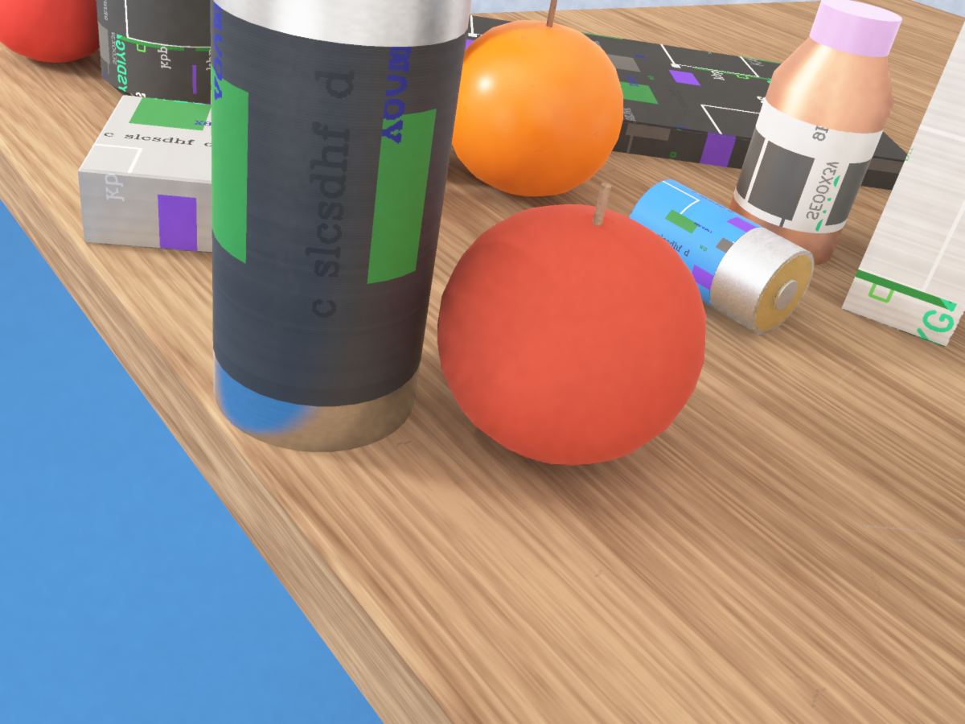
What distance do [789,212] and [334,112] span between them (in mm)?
237

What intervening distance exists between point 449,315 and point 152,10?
0.243 metres

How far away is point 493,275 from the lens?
0.222 metres

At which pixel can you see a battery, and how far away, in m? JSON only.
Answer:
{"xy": [728, 256], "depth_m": 0.319}

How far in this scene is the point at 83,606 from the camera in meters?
1.117

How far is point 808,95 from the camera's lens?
34.9cm

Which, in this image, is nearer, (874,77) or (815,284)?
(874,77)

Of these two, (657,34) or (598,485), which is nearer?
(598,485)

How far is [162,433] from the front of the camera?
4.570ft

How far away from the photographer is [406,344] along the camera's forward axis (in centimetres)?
23.7

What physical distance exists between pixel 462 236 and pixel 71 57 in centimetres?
22.0

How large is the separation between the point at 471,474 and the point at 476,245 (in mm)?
59

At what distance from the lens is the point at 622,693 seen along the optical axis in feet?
0.635

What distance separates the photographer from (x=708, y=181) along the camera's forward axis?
0.447 m

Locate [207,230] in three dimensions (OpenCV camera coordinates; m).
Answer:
(-0.092, -0.044, 0.312)

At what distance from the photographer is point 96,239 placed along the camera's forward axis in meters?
0.309

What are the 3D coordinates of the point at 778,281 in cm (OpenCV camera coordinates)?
(10.0, -2.7, 31.4)
